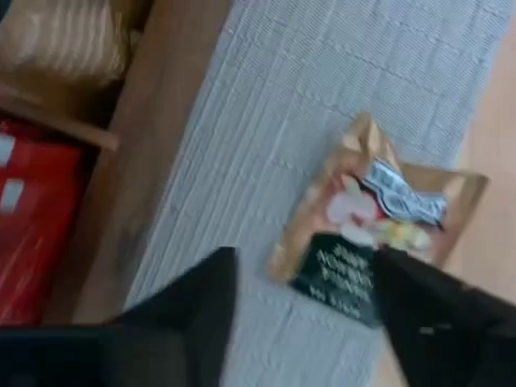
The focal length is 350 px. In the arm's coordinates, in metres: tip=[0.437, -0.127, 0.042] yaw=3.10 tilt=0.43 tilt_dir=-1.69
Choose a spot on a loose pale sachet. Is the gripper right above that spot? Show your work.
Loose pale sachet: at (376, 219)
Going straight down, the gripper lands at: (294, 245)
Error right in the image ≈ 0.036 m
Error up in the image ≈ 0.010 m
Image right, in the arm's axes = (cos(yaw), sin(yaw)) = (cos(3.10), sin(3.10)) = (-0.999, 0.042)
Image up, in the arm's axes = (-sin(yaw), cos(yaw)) = (-0.042, -0.999)
Move = error right · image right + error up · image up = 0.036 · (-0.999, 0.042) + 0.010 · (-0.042, -0.999) = (-0.036, -0.008) m
Target = tip + move = (0.437, -0.127) + (-0.036, -0.008) = (0.401, -0.135) m
Distance to move = √((-0.036)² + (-0.008)²) = 0.037 m
Lined up (within 0.02 m)? 0.037 ≥ 0.02, so no
